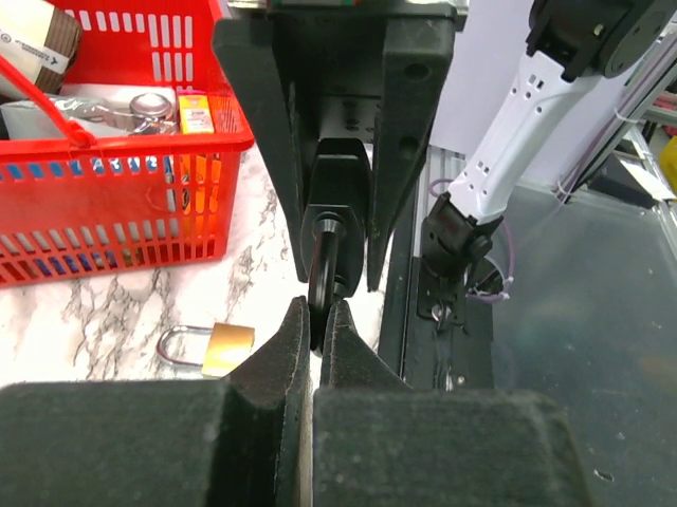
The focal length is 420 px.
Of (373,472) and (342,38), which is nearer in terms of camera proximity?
(373,472)

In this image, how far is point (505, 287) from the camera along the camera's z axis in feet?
2.121

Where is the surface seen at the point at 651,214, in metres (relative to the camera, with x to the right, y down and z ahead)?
(0.640, -0.090, 0.845)

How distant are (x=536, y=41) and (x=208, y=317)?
47.0 cm

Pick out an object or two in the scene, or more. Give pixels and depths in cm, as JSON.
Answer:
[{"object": "brass padlock", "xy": [223, 346], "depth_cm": 49.2}, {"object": "black key", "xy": [319, 281], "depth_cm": 14.6}, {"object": "red basket", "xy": [106, 211], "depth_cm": 43.4}]

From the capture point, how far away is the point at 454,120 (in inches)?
30.92

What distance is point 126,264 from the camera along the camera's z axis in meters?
0.526

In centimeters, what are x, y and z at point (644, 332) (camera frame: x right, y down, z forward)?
(48.2, 11.7, 65.0)

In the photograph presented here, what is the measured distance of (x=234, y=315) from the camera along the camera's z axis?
536 millimetres

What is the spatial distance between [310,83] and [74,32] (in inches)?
18.52

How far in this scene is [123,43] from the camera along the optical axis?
562mm

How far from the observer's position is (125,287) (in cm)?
53.0

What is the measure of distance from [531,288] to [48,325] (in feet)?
2.214

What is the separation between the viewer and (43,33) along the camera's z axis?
17.78 inches

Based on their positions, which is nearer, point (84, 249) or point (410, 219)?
point (84, 249)

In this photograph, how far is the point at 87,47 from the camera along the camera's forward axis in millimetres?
551

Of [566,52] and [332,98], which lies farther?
[566,52]

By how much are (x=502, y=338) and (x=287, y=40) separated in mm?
549
